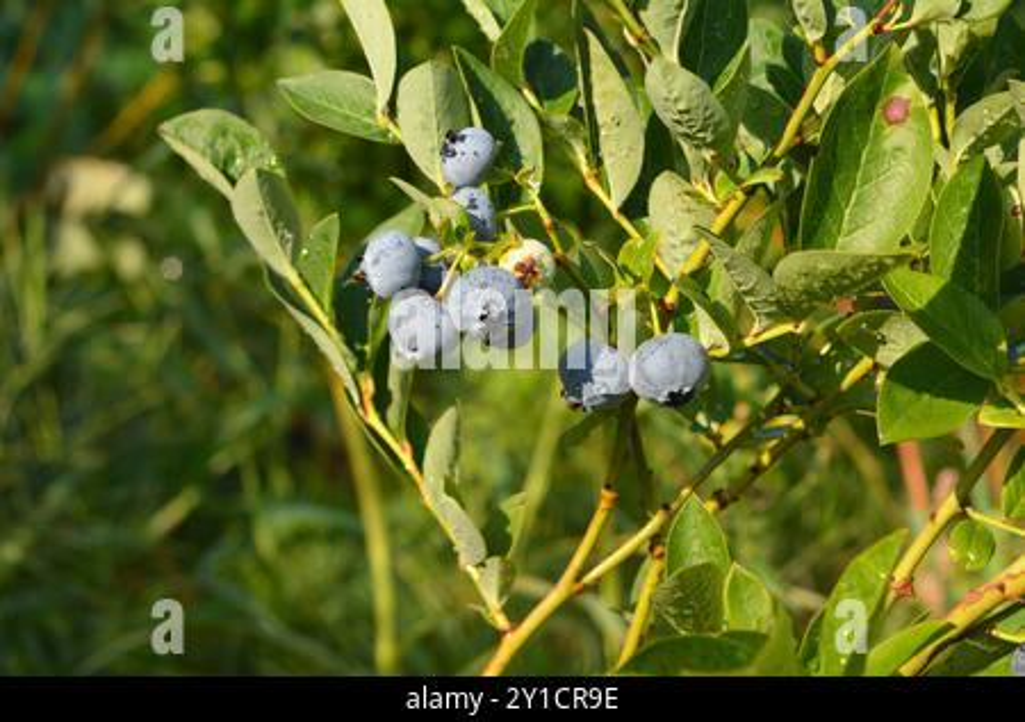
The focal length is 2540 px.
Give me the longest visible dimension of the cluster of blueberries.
My estimate is 61 mm.
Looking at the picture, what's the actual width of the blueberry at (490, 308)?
Approximately 16 mm.
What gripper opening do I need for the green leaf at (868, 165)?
Something like 20 mm.
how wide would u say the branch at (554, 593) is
I'd say 4 mm.
